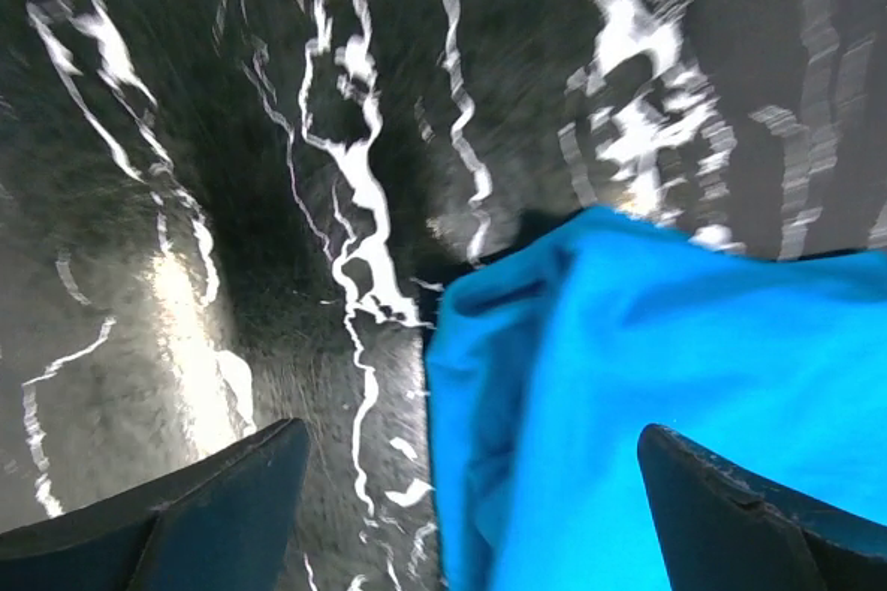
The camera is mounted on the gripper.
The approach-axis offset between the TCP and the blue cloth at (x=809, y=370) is 2.7 in.
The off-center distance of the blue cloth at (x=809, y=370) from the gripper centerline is 5.3 in right.
